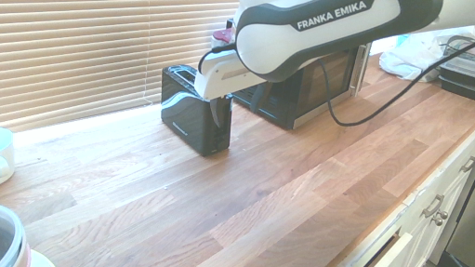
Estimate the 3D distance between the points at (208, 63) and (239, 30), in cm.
13.7
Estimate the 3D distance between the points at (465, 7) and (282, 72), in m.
0.209
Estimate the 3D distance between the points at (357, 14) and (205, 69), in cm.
29.0
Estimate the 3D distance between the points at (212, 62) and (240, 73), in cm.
6.4
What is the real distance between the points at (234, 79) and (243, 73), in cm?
1.7
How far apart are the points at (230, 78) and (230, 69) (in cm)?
2.2
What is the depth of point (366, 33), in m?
0.383
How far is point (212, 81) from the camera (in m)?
0.596
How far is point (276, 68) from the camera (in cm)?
45.2
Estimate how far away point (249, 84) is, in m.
0.666
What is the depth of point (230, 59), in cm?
59.7
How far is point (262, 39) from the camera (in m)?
0.441
